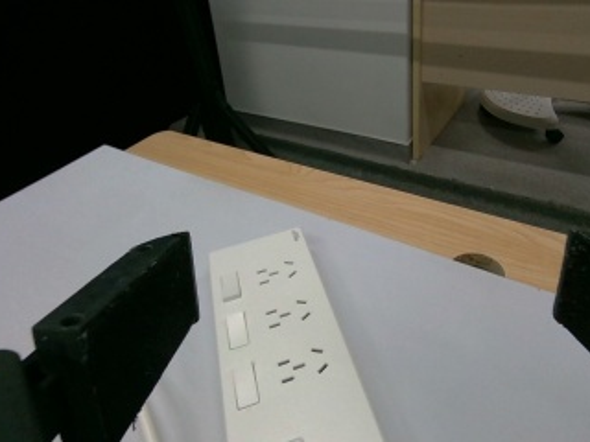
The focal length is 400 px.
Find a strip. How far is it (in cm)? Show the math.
Pixel: (284, 356)
Opposite edges: (219, 370), (341, 333)
Apparent size = √((341 − 219)² + (370 − 333)²) = 127 px
Actual size ≈ 8.4 cm
Distance from the camera = focal length × actual size / apparent size = 400 × 8.4 / 127 = 26.5 cm
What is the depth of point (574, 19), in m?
1.095
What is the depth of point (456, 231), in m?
0.409
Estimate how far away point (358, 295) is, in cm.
33.1
